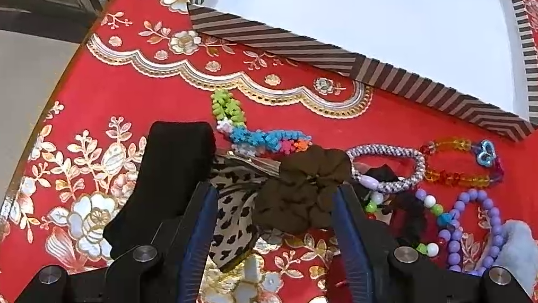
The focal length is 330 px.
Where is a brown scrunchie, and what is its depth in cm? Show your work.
Pixel: (293, 203)
Endpoints: (284, 232), (320, 147)
Size in the image = sqrt((320 - 284)**2 + (232 - 147)**2) = 92 px
True size ~ 5.3 cm
Depth = focal length * true size / size in the image = 330 * 5.3 / 92 = 19.0 cm
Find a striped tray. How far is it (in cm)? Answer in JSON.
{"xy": [216, 23], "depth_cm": 26.3}
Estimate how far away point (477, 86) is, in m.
0.268
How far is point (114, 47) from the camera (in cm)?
27.3
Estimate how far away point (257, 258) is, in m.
0.205
